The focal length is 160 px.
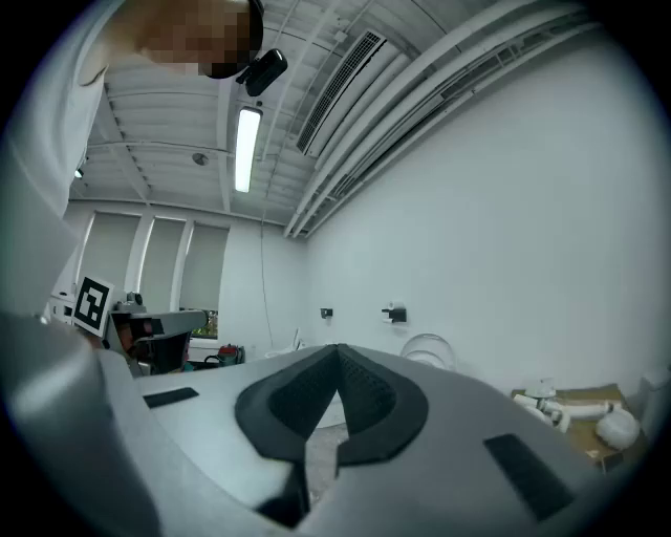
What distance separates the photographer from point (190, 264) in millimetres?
2373

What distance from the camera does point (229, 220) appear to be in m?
2.738

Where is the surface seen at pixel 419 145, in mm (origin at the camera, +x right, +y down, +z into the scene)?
(732, -1083, 1103)

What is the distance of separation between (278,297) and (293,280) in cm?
44.1

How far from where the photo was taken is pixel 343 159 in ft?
4.926

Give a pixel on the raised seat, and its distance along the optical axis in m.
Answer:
[430,349], 0.759 m

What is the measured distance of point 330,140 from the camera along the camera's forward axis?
1.300 m

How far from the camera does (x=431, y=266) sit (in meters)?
0.990

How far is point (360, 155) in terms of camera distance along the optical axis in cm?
135.6

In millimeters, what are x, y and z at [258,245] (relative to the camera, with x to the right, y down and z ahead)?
(-1570, -417, 2926)

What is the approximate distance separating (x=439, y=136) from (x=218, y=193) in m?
3.118

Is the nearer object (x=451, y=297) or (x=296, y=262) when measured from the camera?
(x=451, y=297)

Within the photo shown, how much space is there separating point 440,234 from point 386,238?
51.7 centimetres

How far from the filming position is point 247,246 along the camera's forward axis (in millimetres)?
2821

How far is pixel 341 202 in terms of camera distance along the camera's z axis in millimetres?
2099

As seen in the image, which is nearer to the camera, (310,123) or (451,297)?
(451,297)

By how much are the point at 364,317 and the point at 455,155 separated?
5.206 ft

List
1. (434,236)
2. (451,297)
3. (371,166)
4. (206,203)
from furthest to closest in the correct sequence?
1. (206,203)
2. (371,166)
3. (434,236)
4. (451,297)
